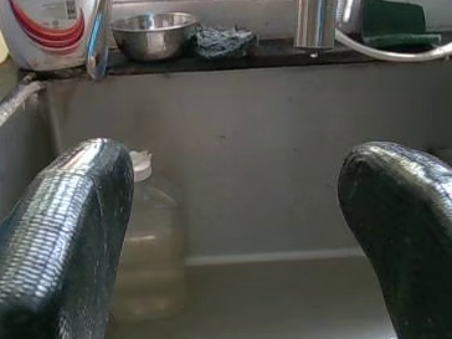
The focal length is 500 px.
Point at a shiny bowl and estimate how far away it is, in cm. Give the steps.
Pixel: (155, 36)
Edges: (115, 41), (192, 33)
Span in the image = √((192 − 115)² + (41 − 33)²) = 77 px
Real span ≈ 7.4 cm
Distance from the camera = focal length × real span / span in the image = 500 × 7.4 / 77 = 48.1 cm
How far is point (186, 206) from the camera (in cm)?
53.2
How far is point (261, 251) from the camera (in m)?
0.558
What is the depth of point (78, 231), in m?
0.065
